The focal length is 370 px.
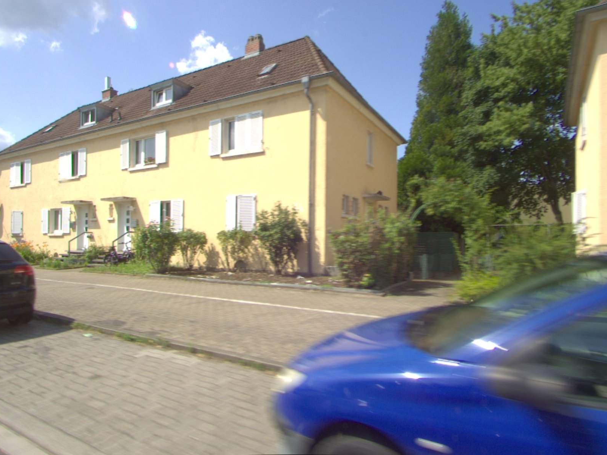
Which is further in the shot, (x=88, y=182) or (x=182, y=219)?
(x=88, y=182)

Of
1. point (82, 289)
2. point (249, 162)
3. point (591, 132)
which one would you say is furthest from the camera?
point (249, 162)

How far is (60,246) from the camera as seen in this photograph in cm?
1974

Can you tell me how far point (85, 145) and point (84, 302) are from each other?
14.1 m

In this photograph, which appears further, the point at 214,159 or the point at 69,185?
the point at 69,185

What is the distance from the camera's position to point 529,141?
1746cm

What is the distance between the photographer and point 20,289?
5.61 metres

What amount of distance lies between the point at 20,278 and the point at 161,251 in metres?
6.78

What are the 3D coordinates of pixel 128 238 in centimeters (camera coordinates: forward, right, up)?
(1723, -824, -49)

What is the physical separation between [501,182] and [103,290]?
17599 millimetres

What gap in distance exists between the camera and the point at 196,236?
529 inches

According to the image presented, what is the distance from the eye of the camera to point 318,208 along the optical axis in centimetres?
1211

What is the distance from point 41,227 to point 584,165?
25.6m

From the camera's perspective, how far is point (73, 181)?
19306 millimetres

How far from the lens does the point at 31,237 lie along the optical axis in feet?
69.9

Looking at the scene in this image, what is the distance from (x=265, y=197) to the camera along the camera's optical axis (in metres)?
13.2

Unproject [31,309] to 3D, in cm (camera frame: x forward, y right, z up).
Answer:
(597, -447, -130)

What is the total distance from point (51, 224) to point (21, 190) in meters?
4.10

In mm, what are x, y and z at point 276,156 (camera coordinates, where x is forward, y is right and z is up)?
(12951, -933, 2361)

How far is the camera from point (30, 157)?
21.6 meters

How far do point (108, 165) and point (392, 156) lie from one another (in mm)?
13775

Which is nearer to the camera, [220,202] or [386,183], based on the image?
[220,202]

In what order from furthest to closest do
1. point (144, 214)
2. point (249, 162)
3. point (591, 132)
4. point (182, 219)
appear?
point (144, 214) → point (182, 219) → point (249, 162) → point (591, 132)
